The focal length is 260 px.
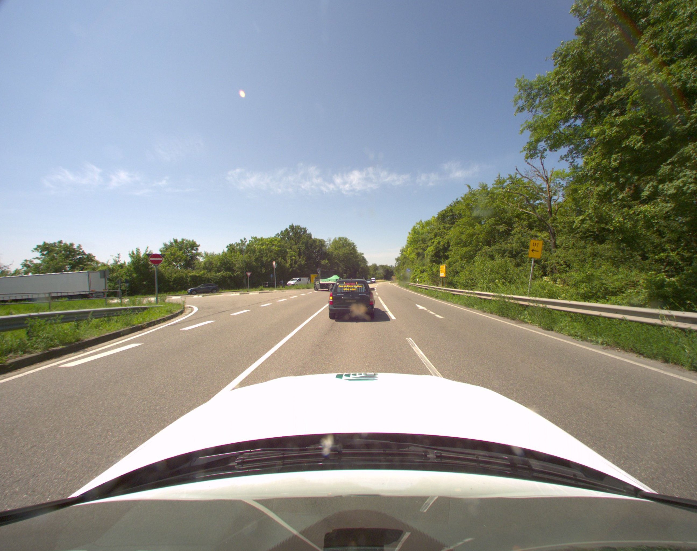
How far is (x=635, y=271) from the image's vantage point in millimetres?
9272

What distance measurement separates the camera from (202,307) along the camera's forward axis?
14077 mm

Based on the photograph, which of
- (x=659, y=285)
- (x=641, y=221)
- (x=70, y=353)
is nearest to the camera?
(x=70, y=353)

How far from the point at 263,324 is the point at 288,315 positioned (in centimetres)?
197

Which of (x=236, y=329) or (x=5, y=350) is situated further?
(x=236, y=329)

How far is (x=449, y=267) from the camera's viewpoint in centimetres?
2447

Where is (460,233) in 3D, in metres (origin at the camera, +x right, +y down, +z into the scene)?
(8.93, -3.33, 21.77)

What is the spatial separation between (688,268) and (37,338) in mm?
16238

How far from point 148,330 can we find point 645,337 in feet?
37.9

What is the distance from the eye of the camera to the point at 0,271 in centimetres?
4342

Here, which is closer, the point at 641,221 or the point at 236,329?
the point at 236,329

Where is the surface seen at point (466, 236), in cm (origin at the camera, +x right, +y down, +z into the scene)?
(898, -290, 2070)

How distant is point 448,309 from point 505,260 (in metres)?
6.83

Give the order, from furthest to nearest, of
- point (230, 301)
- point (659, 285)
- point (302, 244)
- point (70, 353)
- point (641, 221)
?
point (302, 244)
point (230, 301)
point (641, 221)
point (659, 285)
point (70, 353)

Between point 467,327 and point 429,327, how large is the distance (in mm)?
1090

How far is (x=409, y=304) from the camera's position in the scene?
13970mm

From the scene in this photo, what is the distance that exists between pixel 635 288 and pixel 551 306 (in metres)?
2.84

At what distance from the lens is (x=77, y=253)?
44.6 meters

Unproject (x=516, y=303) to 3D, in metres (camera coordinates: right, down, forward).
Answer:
(5.84, 1.04, 9.32)

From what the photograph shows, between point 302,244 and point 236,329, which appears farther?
point 302,244

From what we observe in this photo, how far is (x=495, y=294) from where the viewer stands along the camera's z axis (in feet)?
31.7

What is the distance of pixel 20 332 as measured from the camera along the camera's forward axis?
6199 millimetres

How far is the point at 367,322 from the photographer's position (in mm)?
8661
